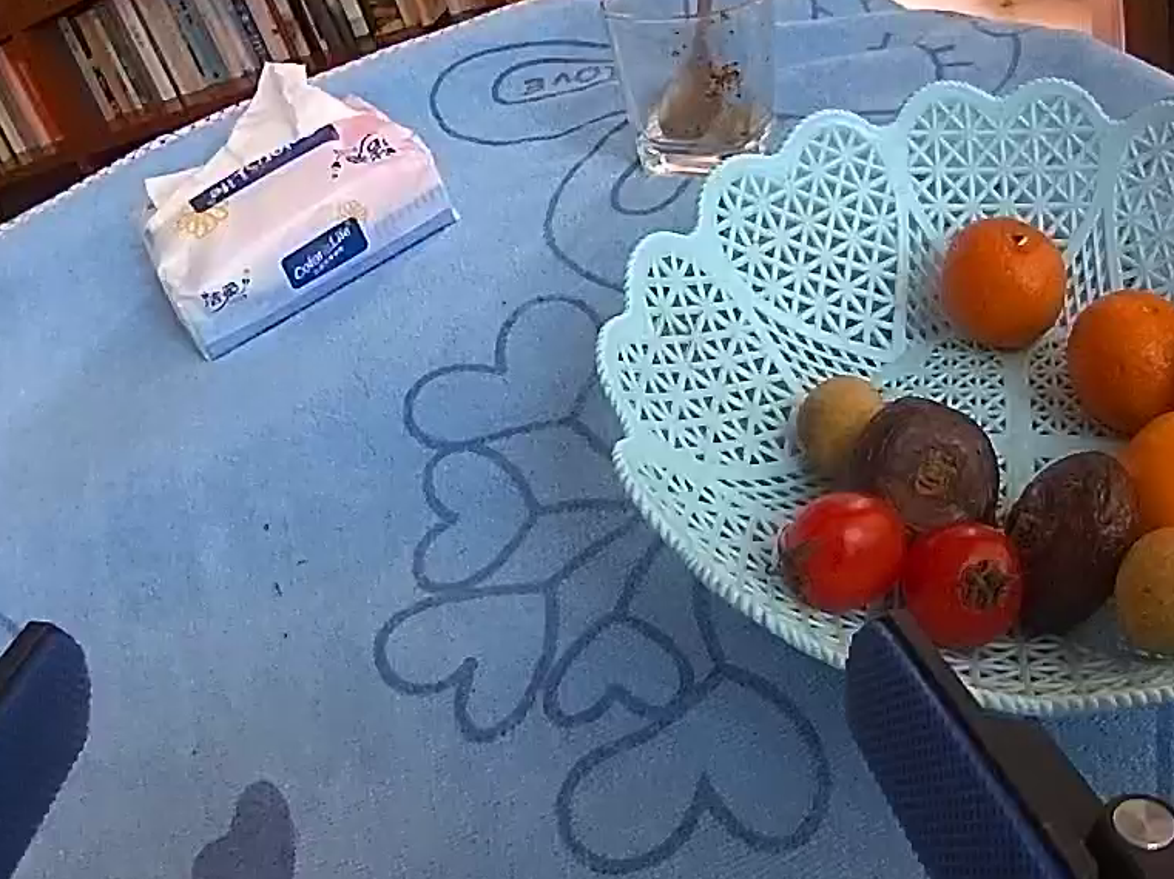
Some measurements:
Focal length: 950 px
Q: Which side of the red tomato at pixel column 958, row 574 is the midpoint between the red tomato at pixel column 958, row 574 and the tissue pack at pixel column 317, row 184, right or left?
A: left
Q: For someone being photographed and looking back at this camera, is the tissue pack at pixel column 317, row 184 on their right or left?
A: right
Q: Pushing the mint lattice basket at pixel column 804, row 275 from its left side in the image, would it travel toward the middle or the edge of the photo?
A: the edge
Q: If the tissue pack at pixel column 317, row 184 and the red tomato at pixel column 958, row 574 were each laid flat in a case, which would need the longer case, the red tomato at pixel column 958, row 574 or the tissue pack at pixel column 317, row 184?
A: the tissue pack
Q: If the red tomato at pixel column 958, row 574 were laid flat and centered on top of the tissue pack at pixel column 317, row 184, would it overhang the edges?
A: no
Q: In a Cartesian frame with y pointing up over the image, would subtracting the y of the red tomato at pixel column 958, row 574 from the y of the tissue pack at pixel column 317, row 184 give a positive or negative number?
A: positive
